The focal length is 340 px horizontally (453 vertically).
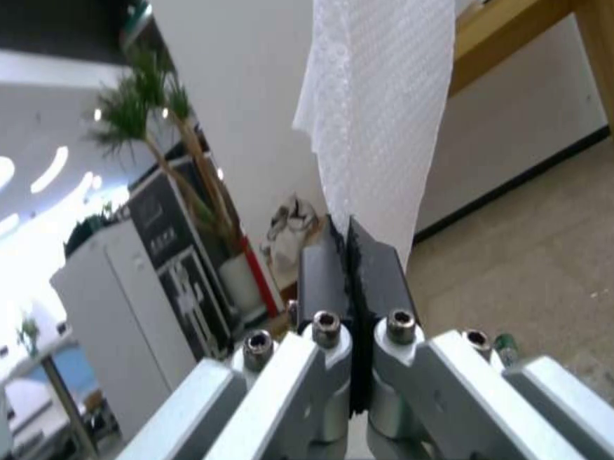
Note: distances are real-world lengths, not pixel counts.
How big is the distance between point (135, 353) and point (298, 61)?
170.6cm

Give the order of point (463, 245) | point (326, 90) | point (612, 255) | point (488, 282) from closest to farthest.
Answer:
1. point (326, 90)
2. point (612, 255)
3. point (488, 282)
4. point (463, 245)

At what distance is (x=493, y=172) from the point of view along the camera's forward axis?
2.07m

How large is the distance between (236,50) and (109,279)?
139.3cm

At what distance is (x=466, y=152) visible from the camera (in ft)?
6.91

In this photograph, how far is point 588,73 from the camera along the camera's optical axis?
1.86m

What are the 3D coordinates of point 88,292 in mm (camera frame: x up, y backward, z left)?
(-288, -2099, 1344)

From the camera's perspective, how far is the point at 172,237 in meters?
3.08

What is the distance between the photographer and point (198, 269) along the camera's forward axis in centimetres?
275.3

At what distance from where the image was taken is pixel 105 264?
2039 millimetres

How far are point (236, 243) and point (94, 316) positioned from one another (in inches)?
47.07

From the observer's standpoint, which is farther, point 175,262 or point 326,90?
point 175,262

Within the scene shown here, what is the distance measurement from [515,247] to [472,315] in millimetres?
407

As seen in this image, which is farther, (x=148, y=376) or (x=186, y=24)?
(x=186, y=24)

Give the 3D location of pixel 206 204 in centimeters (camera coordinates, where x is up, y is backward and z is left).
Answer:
(17.4, -311.9, 91.5)

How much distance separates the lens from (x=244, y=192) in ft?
8.28

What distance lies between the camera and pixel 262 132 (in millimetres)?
2407

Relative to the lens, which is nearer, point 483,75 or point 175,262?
point 483,75

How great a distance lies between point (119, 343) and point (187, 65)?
1.52m

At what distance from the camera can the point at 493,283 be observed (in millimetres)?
1375

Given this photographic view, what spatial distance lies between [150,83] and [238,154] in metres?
0.89

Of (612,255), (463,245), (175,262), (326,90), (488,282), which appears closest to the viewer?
(326,90)

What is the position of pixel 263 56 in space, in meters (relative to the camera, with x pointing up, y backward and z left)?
(0.885, -2.327, 0.292)
